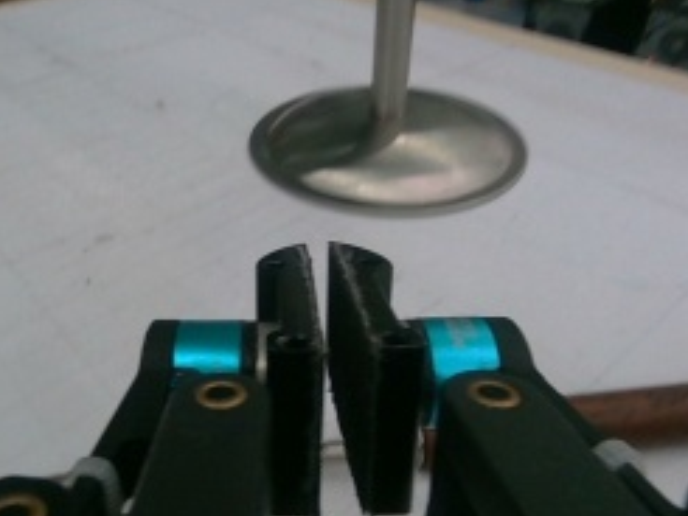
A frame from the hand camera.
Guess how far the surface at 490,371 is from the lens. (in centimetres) About 7.4 centimetres.
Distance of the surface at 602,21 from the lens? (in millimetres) About 1602 millimetres.
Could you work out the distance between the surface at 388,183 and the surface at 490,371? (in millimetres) About 231 millimetres.
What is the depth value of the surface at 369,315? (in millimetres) About 80 millimetres.
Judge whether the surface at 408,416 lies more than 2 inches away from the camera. Yes.
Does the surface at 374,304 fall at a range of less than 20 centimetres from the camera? Yes.
